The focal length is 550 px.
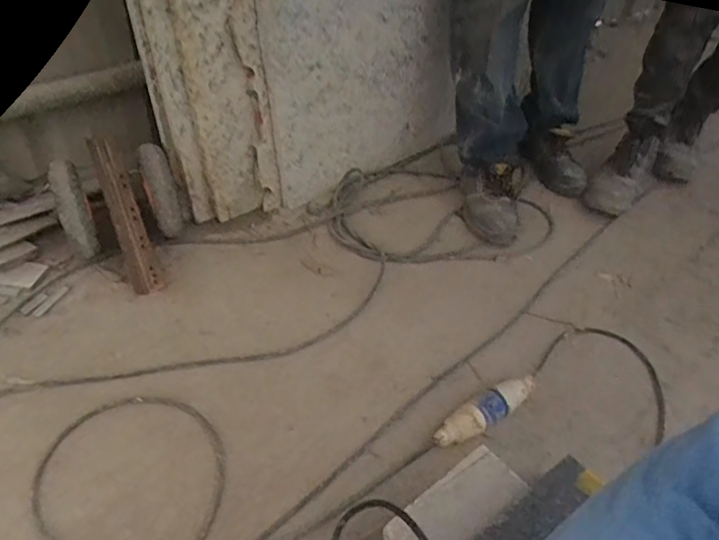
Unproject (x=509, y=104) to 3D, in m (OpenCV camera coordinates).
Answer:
(0.337, -0.372, 1.247)

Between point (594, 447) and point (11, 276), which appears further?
point (11, 276)

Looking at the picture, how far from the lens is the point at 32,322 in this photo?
3.290 ft

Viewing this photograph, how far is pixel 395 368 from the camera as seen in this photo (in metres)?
0.952

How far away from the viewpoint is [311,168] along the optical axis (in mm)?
1269

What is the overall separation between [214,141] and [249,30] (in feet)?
0.740

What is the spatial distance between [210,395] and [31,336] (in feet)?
1.179

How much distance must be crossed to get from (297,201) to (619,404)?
0.784 m

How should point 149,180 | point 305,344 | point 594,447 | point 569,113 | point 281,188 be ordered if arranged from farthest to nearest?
point 569,113 → point 281,188 → point 149,180 → point 305,344 → point 594,447

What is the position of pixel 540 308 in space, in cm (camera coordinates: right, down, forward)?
(35.8, 7.6, 109.3)

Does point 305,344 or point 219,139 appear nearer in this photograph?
point 305,344

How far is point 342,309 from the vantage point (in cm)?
104.6

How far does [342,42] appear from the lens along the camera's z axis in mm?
1145

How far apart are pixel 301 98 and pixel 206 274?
405mm

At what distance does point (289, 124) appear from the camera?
3.812 ft

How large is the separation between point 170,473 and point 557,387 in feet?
2.079

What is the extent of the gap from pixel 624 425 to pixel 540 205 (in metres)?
0.604

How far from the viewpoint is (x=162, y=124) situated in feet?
3.596

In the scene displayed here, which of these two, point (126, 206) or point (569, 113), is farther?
point (569, 113)

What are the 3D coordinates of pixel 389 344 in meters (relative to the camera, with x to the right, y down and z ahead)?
(0.054, 0.133, 0.989)

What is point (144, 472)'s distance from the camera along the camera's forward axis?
2.633 ft

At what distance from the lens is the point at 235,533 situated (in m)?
0.748

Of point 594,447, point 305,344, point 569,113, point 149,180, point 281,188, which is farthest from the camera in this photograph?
point 569,113
